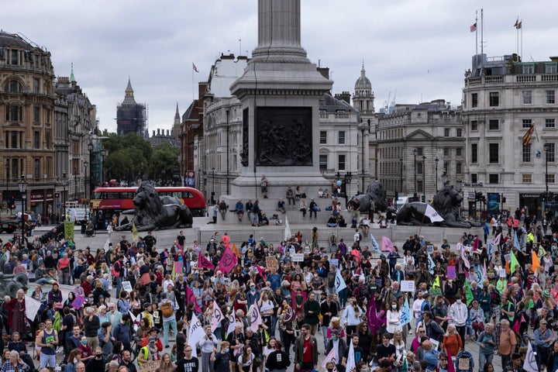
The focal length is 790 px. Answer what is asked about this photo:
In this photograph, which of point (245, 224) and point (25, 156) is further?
point (25, 156)

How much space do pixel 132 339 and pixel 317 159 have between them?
24697 mm

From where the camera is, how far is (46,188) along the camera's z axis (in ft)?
231

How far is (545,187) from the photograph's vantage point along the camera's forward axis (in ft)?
212

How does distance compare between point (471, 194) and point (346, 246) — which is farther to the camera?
point (471, 194)

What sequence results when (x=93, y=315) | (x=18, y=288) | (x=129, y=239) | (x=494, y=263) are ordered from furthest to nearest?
1. (x=129, y=239)
2. (x=494, y=263)
3. (x=18, y=288)
4. (x=93, y=315)

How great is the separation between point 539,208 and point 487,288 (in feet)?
158

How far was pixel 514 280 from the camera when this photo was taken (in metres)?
19.8

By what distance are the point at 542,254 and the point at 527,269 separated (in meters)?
6.24

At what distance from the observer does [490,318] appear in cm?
1925

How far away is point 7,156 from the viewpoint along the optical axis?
66.1 metres

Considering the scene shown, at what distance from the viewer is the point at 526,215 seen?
56781 mm

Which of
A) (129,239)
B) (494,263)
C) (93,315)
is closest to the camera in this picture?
(93,315)

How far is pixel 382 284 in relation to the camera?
68.1 feet

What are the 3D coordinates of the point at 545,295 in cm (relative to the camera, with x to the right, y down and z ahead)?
(620, 256, 1841)

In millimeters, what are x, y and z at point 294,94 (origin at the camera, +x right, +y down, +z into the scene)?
(802, -4597, 39875)

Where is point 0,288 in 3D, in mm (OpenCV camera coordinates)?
(-7252, 2673, 20562)

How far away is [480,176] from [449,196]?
3117 cm

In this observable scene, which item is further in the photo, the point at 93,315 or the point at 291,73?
the point at 291,73

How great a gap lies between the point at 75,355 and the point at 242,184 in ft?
87.0

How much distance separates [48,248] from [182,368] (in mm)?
16320

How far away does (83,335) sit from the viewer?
1609 centimetres

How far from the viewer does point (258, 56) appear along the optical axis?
133ft
